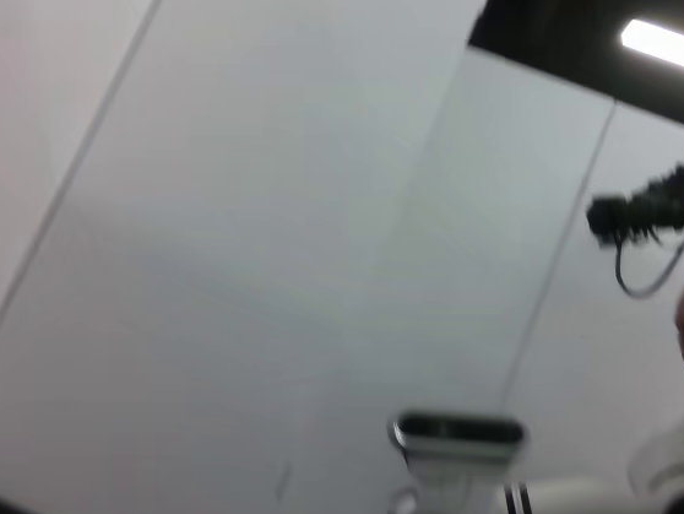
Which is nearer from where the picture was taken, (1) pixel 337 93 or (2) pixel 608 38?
(1) pixel 337 93

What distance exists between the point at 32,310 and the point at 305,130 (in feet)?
1.265

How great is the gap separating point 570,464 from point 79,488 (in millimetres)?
652

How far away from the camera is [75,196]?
0.877 meters

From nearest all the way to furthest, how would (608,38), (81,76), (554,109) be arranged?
(81,76) → (554,109) → (608,38)

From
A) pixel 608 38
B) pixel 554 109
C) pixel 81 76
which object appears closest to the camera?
pixel 81 76

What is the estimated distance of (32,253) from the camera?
869 millimetres

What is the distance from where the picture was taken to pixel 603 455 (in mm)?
1065

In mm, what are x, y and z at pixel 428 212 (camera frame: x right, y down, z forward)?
(116, -59, 1002)

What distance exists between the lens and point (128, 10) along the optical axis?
2.808 ft

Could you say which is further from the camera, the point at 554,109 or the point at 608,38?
the point at 608,38

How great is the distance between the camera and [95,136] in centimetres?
88.9

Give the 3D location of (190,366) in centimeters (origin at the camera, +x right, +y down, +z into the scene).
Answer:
(-18.2, 13.1, 89.7)

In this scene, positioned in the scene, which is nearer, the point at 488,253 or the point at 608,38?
the point at 488,253

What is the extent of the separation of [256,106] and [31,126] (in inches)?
10.31

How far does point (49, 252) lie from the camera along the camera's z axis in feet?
2.866

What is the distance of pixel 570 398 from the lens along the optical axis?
106.6 cm

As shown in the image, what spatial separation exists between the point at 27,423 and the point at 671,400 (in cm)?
86.7

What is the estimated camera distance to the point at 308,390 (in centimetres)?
92.1

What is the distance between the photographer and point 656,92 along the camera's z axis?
146.10 inches

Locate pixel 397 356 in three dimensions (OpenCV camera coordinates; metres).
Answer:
(0.072, 0.128, 0.961)

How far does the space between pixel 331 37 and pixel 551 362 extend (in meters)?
0.541

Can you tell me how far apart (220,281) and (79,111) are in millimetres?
251
